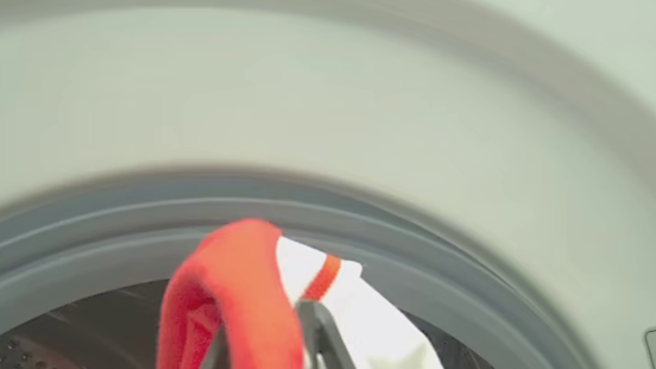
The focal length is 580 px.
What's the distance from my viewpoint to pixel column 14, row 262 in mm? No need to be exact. 159
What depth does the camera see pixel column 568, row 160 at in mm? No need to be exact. 193
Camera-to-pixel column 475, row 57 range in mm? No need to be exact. 179
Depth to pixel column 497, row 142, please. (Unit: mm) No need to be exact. 187
